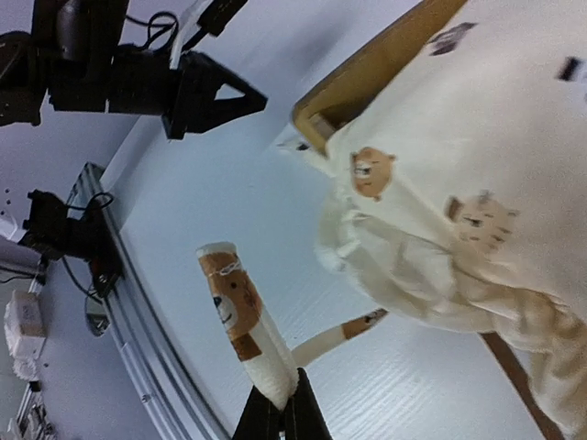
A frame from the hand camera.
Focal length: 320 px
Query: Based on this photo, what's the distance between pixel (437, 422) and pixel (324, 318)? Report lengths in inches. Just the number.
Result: 5.4
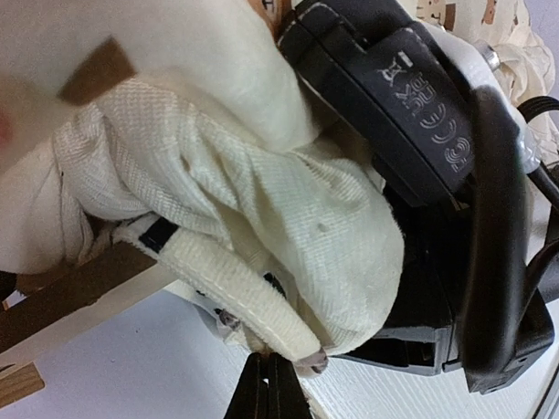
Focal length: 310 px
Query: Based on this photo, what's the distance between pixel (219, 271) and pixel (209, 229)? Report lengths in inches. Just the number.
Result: 0.4
